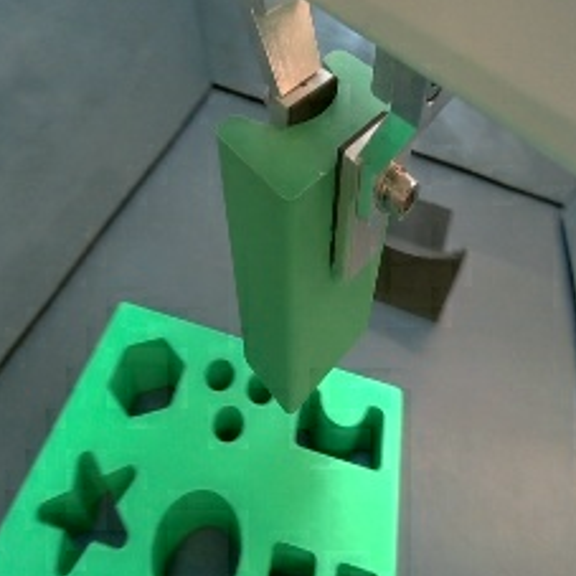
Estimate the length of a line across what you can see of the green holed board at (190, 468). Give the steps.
Physical size ≈ 23.3 cm
Endpoints: (34, 468), (399, 468)
Size in pixels = 399 - 34 = 365 px
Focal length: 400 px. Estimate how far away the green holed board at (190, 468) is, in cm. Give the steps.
Distance = focal length · physical size / size in pixels = 400 · 23.3 / 365 = 25.5 cm
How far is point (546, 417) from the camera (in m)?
0.361
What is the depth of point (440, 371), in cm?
37.6
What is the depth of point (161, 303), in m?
0.384
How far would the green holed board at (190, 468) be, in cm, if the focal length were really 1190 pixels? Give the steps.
Distance = focal length · physical size / size in pixels = 1190 · 23.3 / 365 = 76.0 cm
